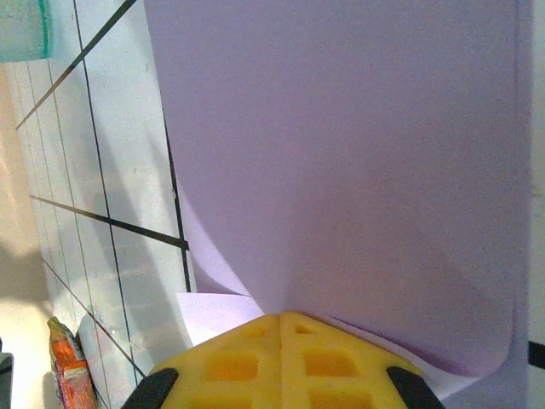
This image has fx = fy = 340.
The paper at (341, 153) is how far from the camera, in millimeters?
71 mm.

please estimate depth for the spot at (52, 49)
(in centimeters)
24.9 cm.

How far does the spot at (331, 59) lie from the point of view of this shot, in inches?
2.7 in.

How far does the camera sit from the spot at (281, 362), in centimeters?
6.5 cm.

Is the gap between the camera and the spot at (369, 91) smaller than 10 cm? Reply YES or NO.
YES.

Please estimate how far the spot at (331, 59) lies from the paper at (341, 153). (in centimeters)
2.0 cm.

